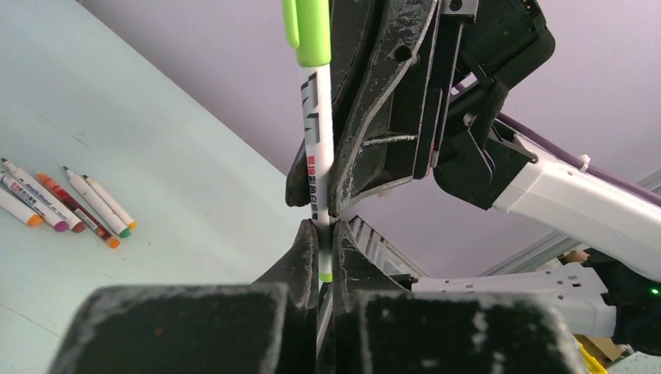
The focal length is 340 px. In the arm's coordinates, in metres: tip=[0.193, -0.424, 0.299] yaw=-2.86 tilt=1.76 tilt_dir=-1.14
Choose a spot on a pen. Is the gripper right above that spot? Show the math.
Pen: at (54, 187)
Going straight down, the gripper lands at: (327, 227)
Error right in the picture ≈ -0.173 m
Error up in the picture ≈ 0.183 m
Picture right, in the arm's axes = (cos(yaw), sin(yaw)) = (cos(-2.86), sin(-2.86)) = (-0.961, -0.278)
Picture up, in the arm's axes = (-sin(yaw), cos(yaw)) = (0.278, -0.961)
Move = error right · picture right + error up · picture up = -0.173 · (-0.961, -0.278) + 0.183 · (0.278, -0.961) = (0.217, -0.128) m
New position = tip + move = (0.193, -0.424) + (0.217, -0.128) = (0.410, -0.552) m
Distance to move = √(0.217² + (-0.128)²) = 0.252 m
Lined up (within 0.02 m)? 0.252 ≥ 0.02, so no
